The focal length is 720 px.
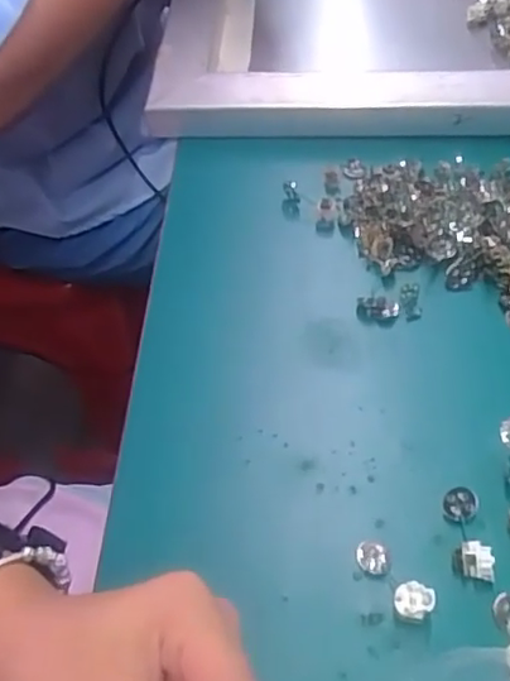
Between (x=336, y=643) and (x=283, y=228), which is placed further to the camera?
(x=283, y=228)

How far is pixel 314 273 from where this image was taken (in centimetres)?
40.9

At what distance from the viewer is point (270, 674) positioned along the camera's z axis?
0.30 metres

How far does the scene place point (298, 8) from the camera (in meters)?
0.57

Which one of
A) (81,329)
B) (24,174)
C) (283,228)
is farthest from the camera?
(81,329)

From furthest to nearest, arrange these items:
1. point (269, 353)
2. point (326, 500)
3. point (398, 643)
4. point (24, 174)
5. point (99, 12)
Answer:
point (24, 174) > point (99, 12) > point (269, 353) > point (326, 500) > point (398, 643)

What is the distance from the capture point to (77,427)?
1124 mm

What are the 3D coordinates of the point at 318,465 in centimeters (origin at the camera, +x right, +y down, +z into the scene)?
(3.0, 5.8, 34.5)

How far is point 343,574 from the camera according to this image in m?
0.32

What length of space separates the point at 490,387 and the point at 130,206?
419 mm

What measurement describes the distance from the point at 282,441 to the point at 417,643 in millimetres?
103

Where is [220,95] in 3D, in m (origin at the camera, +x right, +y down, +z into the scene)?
(-0.023, -0.159, 0.456)

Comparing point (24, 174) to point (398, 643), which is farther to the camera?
point (24, 174)

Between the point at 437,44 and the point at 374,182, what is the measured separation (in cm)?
16.5

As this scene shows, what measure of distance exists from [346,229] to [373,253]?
0.093ft

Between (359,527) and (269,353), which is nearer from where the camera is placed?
(359,527)

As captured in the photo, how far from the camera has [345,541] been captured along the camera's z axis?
0.33 meters

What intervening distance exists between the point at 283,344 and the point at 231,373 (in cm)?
3.1

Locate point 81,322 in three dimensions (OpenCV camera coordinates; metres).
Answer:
(-0.187, -0.020, 0.788)

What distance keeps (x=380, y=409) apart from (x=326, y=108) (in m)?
0.21

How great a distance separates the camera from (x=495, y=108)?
1.430 feet

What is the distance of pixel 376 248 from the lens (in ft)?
1.31

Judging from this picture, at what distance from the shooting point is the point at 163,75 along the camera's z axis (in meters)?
0.47
